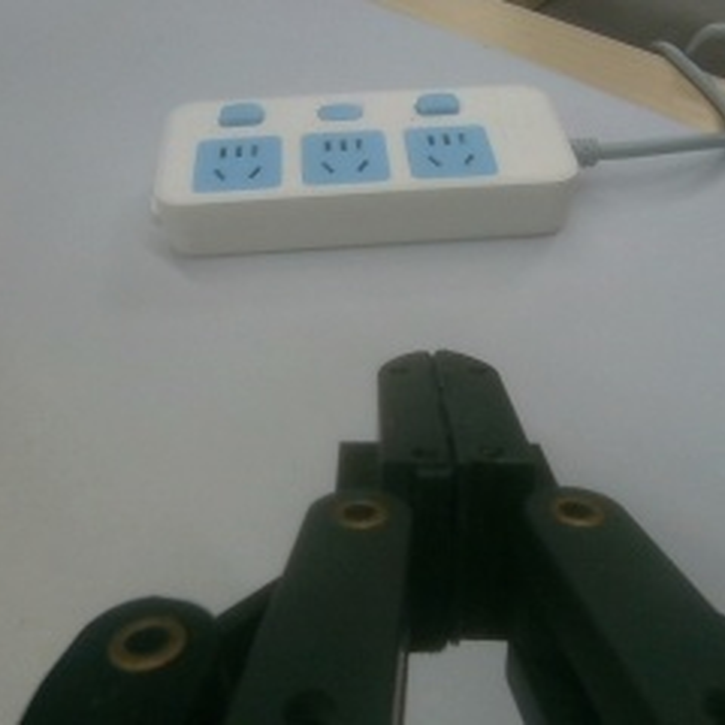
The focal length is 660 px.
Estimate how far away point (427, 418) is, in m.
0.09
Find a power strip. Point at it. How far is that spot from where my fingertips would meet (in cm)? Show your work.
Where the fingertips would meet: at (425, 400), depth ≈ 11.2 cm
Power strip: at (370, 164), depth ≈ 25.7 cm
Ahead = object depth − fingertip depth = 25.7 − 11.2 = 14.5 cm
Right of the fingertips ≈ -1.0 cm
Down from the fingertips ≈ -8.4 cm
Distance = √(ahead² + right² + down²) = √(14.5² + (-1.0)² + (-8.4)²) = 16.8 cm
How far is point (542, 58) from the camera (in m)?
0.41
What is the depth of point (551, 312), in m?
0.25
